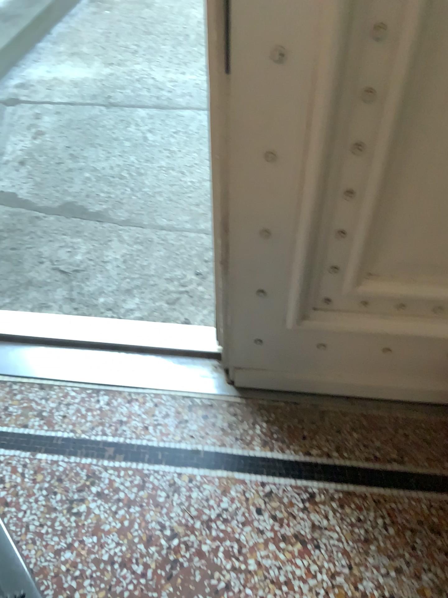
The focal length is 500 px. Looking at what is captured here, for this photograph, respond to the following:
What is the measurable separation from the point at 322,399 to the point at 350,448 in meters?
0.16

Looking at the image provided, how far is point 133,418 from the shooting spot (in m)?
1.48

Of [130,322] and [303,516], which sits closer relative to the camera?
[303,516]

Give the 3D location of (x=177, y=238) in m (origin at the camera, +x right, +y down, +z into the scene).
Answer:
(-0.19, -0.22, 2.06)

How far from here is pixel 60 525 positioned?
126 centimetres

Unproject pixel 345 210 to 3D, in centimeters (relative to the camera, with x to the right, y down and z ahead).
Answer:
(26, -17, 106)

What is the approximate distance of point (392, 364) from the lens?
1.37m

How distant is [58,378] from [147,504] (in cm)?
51

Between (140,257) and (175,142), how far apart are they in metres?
0.92

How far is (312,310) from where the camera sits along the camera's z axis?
4.13ft

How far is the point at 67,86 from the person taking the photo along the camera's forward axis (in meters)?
3.15

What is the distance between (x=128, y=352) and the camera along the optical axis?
1635 millimetres

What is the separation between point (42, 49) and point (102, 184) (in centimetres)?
188

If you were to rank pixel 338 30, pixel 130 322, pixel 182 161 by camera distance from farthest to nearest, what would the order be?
1. pixel 182 161
2. pixel 130 322
3. pixel 338 30

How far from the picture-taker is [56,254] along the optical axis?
79.2 inches

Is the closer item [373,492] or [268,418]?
[373,492]

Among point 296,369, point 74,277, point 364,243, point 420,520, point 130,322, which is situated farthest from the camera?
point 74,277

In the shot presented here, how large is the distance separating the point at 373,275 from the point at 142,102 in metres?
2.27

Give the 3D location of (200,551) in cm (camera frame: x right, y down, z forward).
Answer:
(-5, 63, 122)

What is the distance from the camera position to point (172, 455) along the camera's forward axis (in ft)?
4.57

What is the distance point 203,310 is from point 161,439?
1.65 ft

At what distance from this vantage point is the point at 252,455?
4.54 feet

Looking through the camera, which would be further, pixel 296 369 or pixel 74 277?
pixel 74 277
